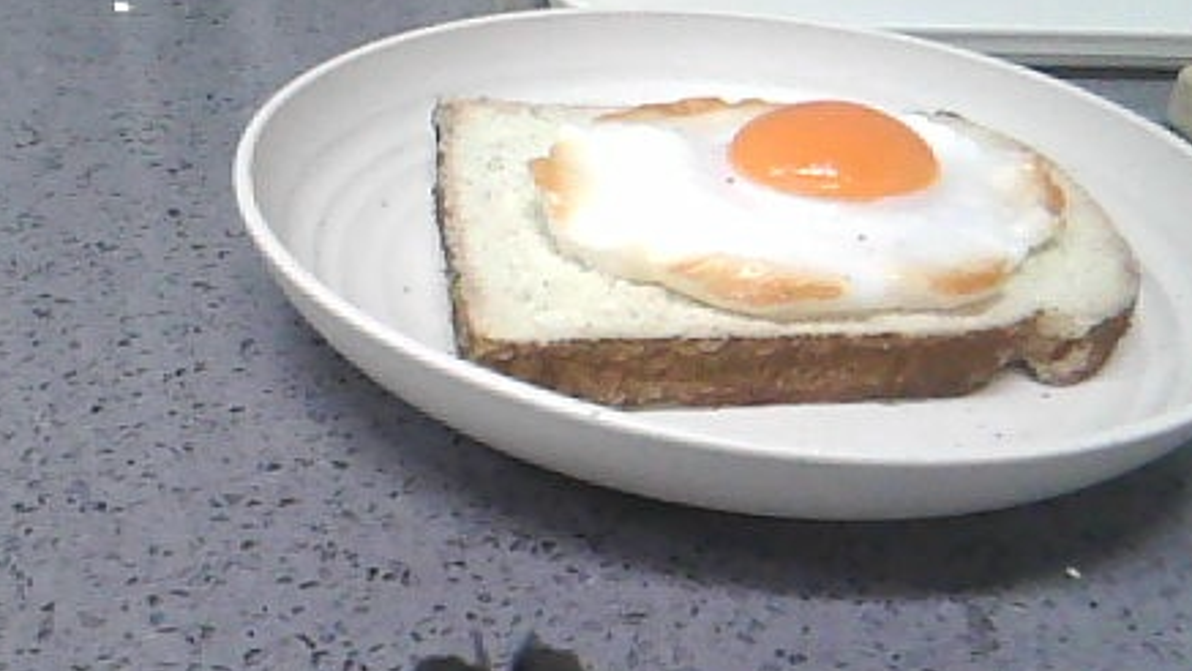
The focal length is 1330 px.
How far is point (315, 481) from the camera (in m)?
0.22
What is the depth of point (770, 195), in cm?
25.9
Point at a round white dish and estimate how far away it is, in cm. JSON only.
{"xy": [336, 165], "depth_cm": 29.6}
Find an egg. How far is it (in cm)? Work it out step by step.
Position in the image: (759, 205)
Endpoints: (544, 208), (1059, 208)
Size in pixels = 1059 - 544 = 515 px
True size ≈ 10.5 cm
Distance = focal length · true size / size in pixels = 1330 · 10.5 / 515 = 27.1 cm
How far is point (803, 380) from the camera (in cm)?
24.0
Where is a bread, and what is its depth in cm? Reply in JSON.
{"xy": [549, 320], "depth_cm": 23.3}
